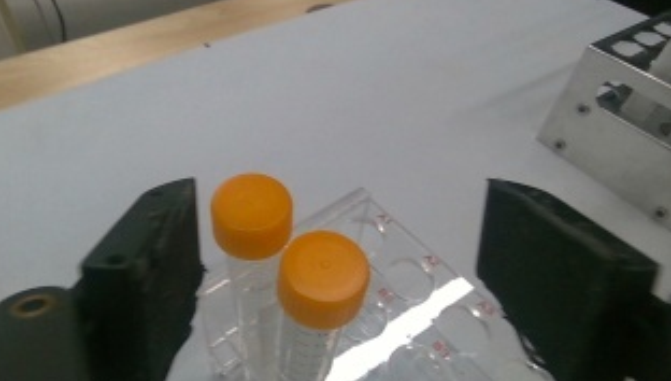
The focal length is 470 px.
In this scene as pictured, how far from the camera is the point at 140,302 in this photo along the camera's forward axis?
0.218ft

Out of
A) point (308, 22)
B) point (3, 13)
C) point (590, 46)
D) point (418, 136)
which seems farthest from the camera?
point (3, 13)

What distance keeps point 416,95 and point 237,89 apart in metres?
0.136

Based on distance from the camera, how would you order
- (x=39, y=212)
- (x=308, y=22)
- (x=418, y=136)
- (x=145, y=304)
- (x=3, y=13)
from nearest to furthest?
(x=145, y=304) < (x=39, y=212) < (x=418, y=136) < (x=308, y=22) < (x=3, y=13)

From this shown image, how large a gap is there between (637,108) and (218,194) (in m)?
0.270

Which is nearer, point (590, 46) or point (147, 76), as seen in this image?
point (590, 46)

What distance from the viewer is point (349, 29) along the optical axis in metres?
0.426

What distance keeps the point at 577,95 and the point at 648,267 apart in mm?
267

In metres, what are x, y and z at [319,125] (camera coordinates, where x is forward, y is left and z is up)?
(0.329, 0.012, 0.045)

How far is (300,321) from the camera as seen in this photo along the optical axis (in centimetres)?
10.5

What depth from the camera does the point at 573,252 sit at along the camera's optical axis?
7.9 centimetres

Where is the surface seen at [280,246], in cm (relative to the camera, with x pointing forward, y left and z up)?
(11.5, 1.4, -1.4)

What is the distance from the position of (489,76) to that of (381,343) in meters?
0.302

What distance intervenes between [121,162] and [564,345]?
27.0cm

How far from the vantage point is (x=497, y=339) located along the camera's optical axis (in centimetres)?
22.2

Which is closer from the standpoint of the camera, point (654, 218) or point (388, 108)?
point (654, 218)

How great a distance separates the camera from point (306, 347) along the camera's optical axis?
11.4 centimetres

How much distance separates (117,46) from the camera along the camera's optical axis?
0.407 metres

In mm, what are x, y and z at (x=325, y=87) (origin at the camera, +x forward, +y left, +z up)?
(361, 8, 79)

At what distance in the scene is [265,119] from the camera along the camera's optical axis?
1.076 feet

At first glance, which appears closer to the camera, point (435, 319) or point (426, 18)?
point (435, 319)

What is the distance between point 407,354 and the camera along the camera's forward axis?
5.84 inches
